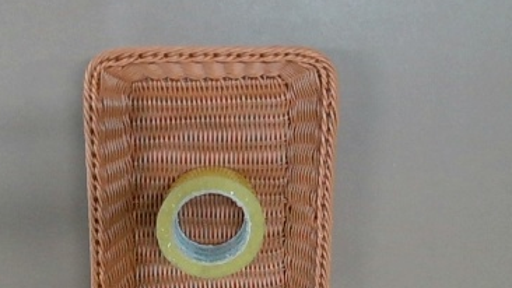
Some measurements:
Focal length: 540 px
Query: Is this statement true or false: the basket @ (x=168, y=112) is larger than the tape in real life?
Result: true
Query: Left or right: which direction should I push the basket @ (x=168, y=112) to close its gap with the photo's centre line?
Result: right
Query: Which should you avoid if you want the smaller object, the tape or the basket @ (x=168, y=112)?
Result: the basket
